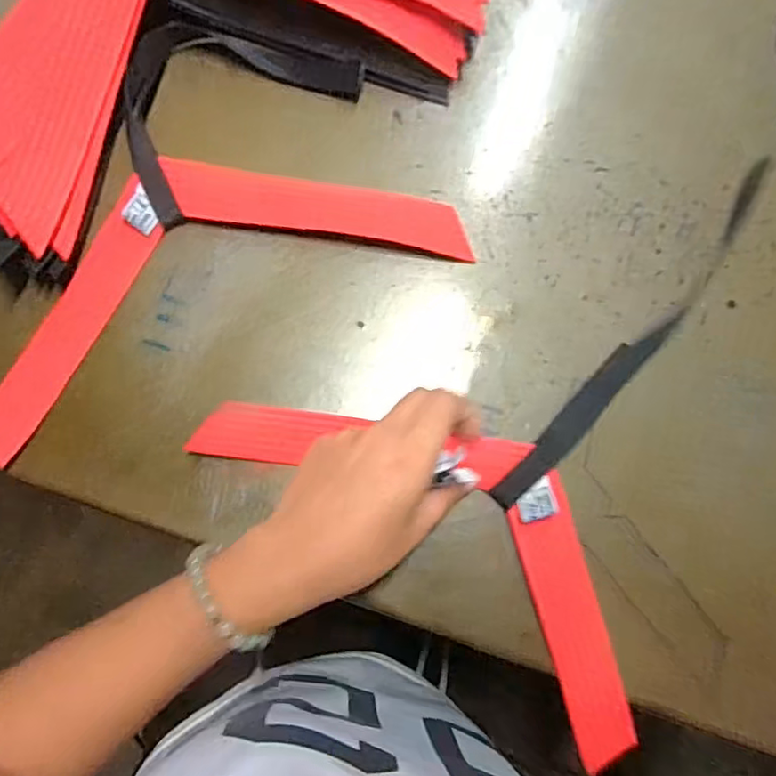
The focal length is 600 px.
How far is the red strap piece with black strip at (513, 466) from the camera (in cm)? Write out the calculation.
Endpoints: (185, 447), (768, 157)
True size ≈ 38.0 cm
Size in pixels = sqrt((768 - 185)^2 + (447 - 157)^2) = 651 px
Distance from the camera = focal length * true size / size in pixels = 600 * 38.0 / 651 = 35.0 cm
